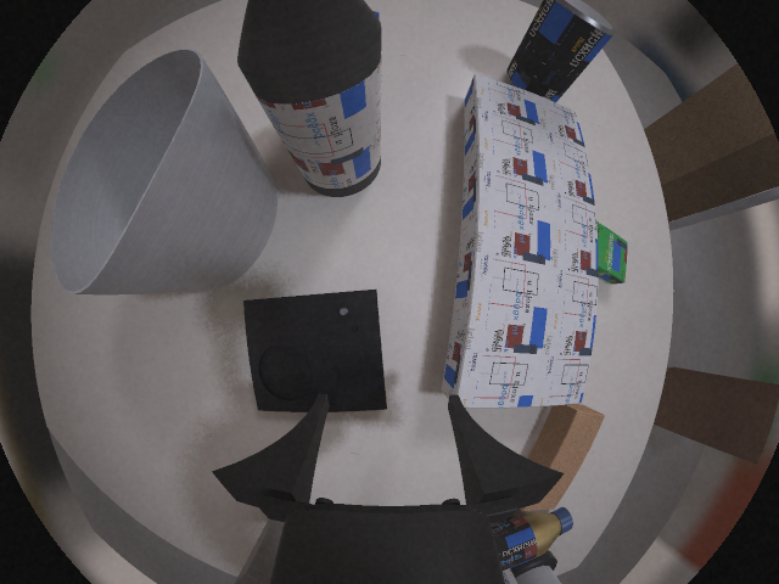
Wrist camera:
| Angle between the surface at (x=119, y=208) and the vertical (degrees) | 4 |
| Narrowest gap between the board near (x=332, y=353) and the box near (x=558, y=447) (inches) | 5.4 |
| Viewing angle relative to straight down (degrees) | 3 |
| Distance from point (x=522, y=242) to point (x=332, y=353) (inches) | 5.5 |
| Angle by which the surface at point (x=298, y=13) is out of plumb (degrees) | 28 |
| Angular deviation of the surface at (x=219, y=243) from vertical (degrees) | 5 |
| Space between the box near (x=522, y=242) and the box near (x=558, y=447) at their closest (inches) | 0.3 |
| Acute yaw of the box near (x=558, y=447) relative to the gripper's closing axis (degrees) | 71 |
